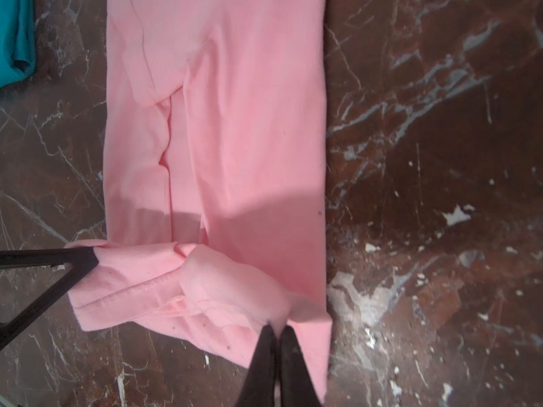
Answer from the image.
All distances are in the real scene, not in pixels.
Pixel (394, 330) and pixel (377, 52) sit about 16.7 cm from each other.
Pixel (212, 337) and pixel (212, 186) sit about 11.1 cm from each other.
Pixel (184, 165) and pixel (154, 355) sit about 18.9 cm from each other.
